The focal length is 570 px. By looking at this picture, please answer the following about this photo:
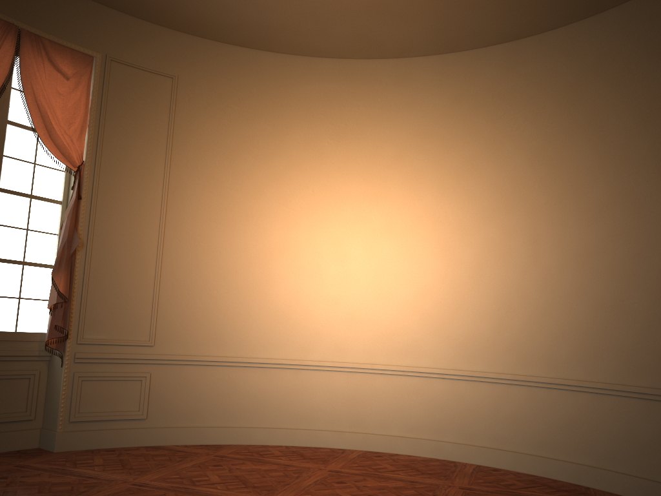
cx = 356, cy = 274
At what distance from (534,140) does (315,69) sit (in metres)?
2.55

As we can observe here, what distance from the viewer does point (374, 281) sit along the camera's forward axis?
6134mm

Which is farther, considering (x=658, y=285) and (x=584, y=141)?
(x=584, y=141)

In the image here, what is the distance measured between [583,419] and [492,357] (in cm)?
100

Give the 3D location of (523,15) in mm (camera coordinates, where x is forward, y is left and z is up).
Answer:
(5414, -1572, 2445)

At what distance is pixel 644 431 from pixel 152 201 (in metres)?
4.96

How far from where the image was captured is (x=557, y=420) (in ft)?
16.9

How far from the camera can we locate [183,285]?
5.87m

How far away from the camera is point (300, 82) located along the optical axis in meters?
6.39

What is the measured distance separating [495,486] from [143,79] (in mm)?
5107

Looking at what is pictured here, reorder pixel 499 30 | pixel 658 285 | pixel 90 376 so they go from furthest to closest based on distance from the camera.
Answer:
pixel 499 30
pixel 90 376
pixel 658 285

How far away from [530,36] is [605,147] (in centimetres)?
149

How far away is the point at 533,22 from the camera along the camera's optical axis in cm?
552

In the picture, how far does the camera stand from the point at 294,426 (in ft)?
19.7

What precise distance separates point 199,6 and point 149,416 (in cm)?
402

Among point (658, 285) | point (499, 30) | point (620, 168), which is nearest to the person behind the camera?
point (658, 285)

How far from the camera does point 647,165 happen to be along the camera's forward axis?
481 centimetres

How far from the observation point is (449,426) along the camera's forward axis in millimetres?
5725

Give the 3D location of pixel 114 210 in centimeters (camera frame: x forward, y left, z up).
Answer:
(558, 236, 63)

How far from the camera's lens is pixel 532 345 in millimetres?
5397

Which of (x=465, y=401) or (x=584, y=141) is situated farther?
(x=465, y=401)

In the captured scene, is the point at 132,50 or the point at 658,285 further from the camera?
the point at 132,50

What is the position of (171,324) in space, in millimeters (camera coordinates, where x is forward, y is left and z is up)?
(5791, 1877, -506)
